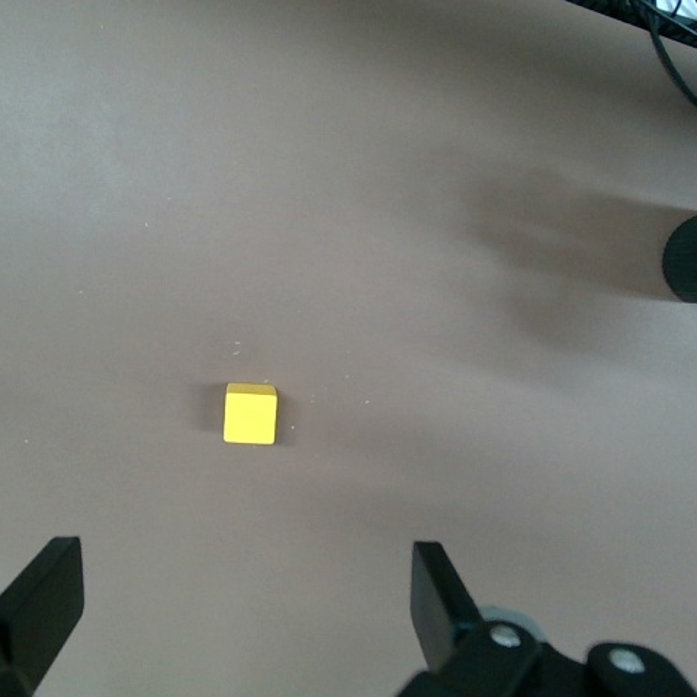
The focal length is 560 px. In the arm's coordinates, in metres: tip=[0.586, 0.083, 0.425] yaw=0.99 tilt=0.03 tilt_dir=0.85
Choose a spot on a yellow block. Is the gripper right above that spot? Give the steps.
Yellow block: pixel (249, 402)
Where the gripper would land: (262, 359)
Error right in the picture ~ -0.014 m
Error up in the picture ~ -0.035 m
Picture right, in the arm's axes = (cos(yaw), sin(yaw)) = (cos(0.99), sin(0.99)) = (0.549, 0.836)
Picture up, in the arm's axes = (-sin(yaw), cos(yaw)) = (-0.836, 0.549)
Move = error right * picture right + error up * picture up = -0.014 * (0.549, 0.836) + (-0.035) * (-0.836, 0.549) = (0.022, -0.031) m
Target = tip + move = (0.586, 0.083) + (0.022, -0.031) = (0.608, 0.052) m
Distance to move = sqrt(0.022**2 + (-0.031)**2) = 0.038 m
Lined up (within 0.02 m)? 0.038 >= 0.02, so no
